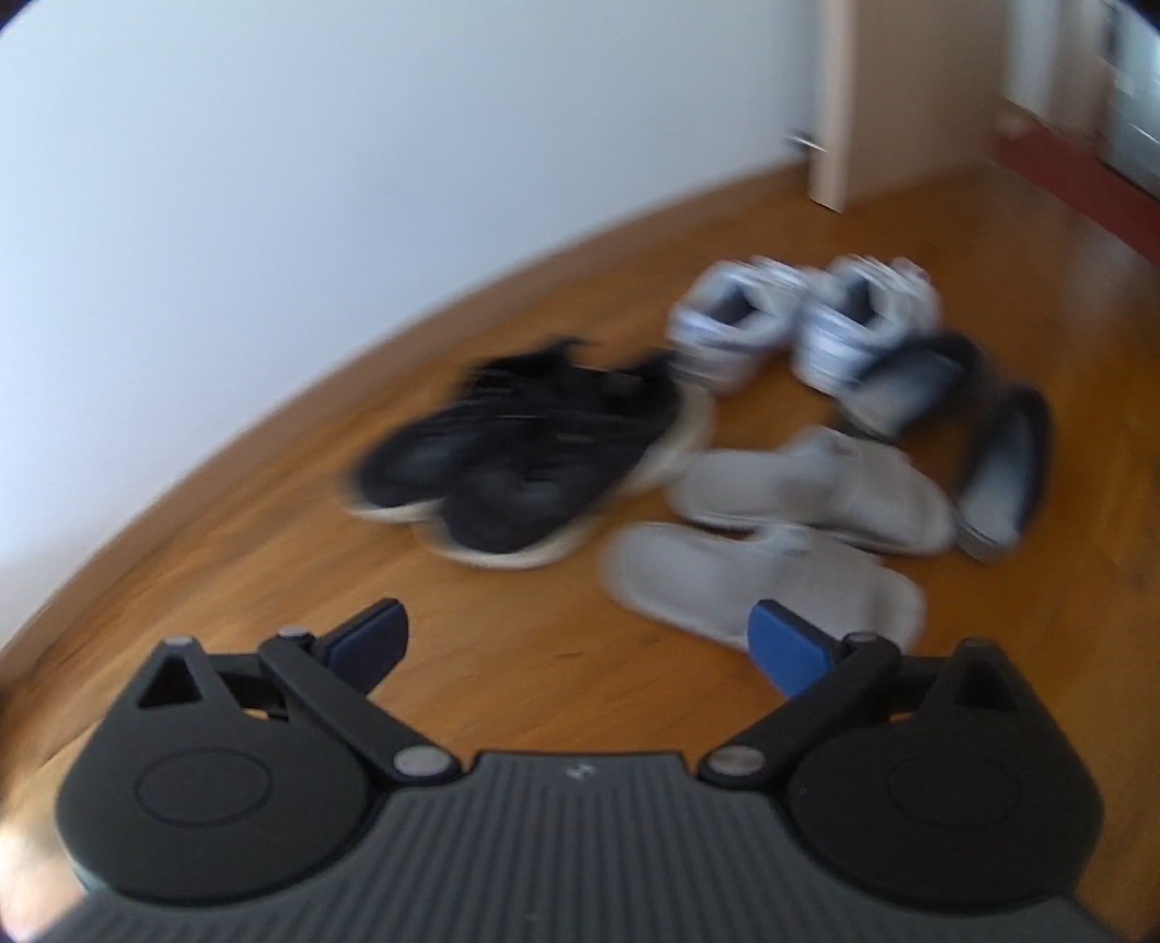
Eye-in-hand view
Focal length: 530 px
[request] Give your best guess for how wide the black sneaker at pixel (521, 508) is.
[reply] roughly 8.9 centimeters
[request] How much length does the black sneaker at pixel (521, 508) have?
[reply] roughly 25.5 centimeters
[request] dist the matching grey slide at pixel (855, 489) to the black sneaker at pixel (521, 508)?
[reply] roughly 26.6 centimeters
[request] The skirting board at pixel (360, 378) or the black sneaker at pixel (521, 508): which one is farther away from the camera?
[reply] the skirting board
